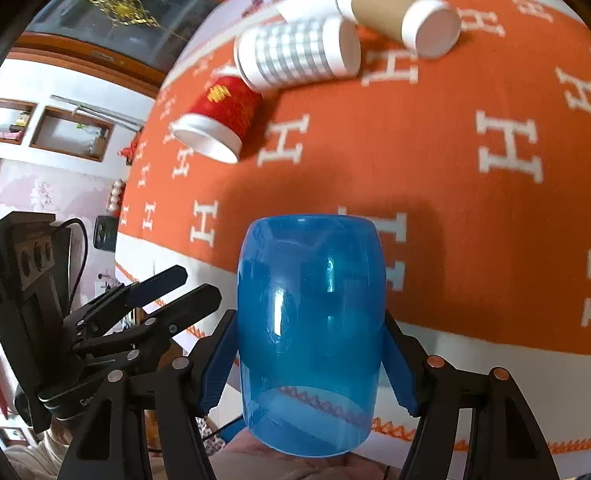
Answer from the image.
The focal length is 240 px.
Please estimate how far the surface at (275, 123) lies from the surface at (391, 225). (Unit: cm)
I get 14.6 cm.
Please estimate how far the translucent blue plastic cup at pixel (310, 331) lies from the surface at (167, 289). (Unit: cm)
I get 16.0 cm.
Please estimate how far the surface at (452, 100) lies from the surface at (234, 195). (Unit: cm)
I get 20.5 cm.
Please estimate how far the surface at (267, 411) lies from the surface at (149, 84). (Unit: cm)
I get 149.9 cm.
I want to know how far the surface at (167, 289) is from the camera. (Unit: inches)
The depth is 7.4 in.
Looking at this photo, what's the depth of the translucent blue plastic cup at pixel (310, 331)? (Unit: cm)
I'd say 8.2 cm.
